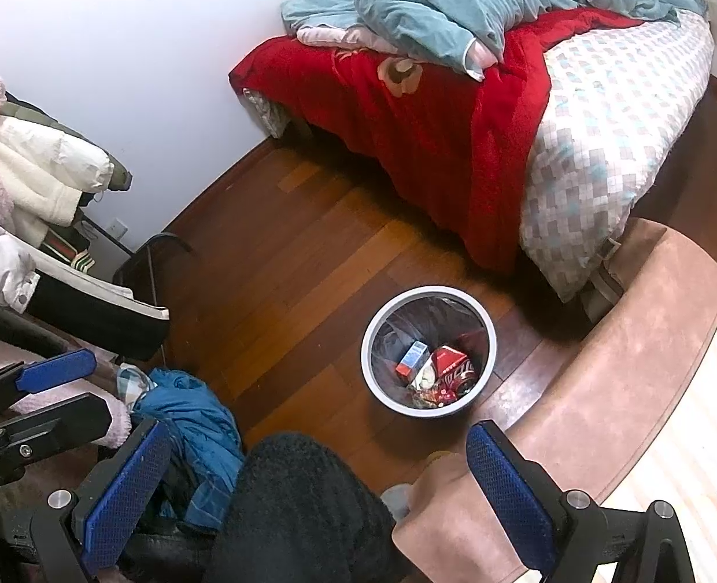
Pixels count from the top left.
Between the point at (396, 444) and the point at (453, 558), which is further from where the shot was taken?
The point at (396, 444), I'd say.

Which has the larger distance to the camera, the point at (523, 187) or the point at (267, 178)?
I think the point at (267, 178).

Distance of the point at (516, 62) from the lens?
Close to 60.2 centimeters.

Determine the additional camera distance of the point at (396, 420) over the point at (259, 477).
Roughly 42.6 centimeters farther from the camera.

